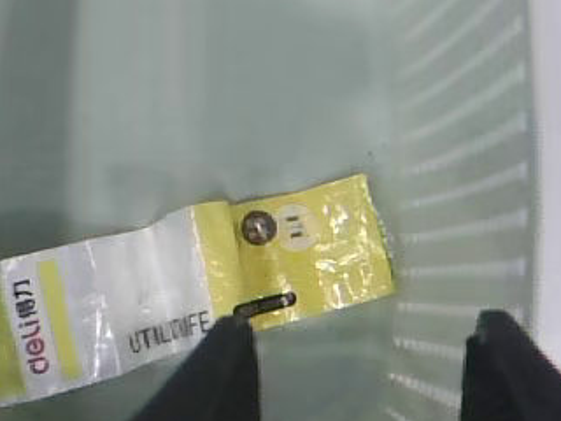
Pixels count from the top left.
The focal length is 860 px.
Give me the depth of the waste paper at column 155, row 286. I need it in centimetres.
25 centimeters.

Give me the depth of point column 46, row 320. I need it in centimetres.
24 centimeters.

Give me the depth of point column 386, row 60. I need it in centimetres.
27 centimeters.

